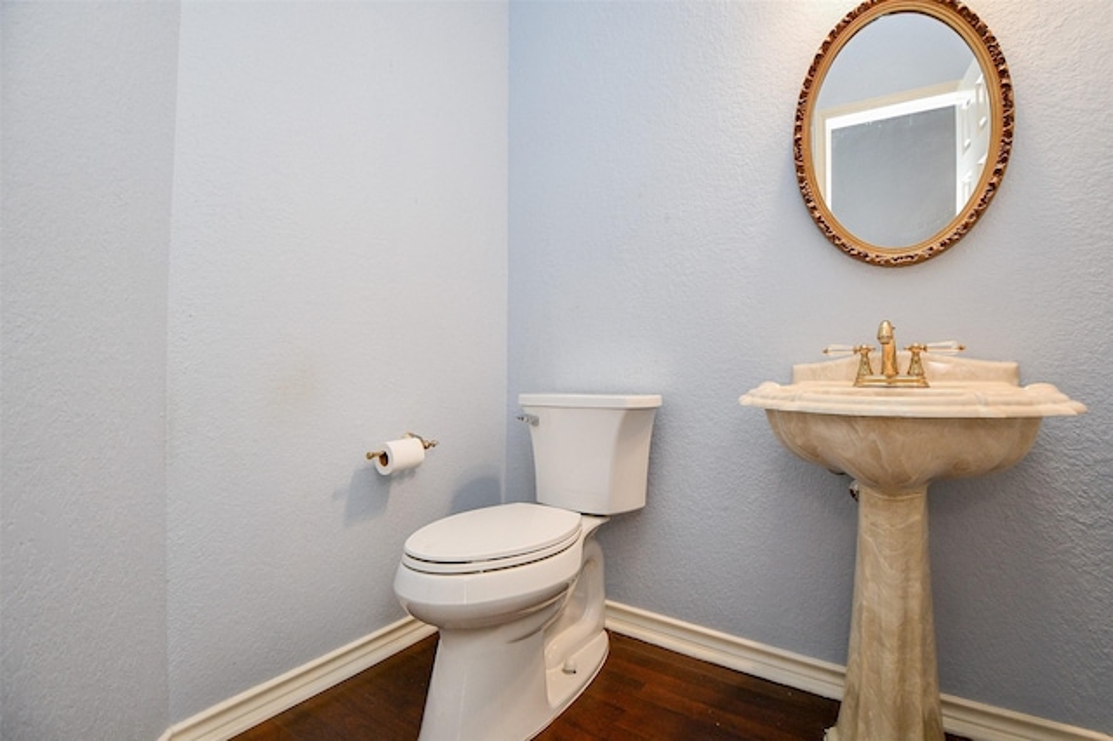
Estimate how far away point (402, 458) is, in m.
1.36
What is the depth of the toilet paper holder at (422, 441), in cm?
136.8
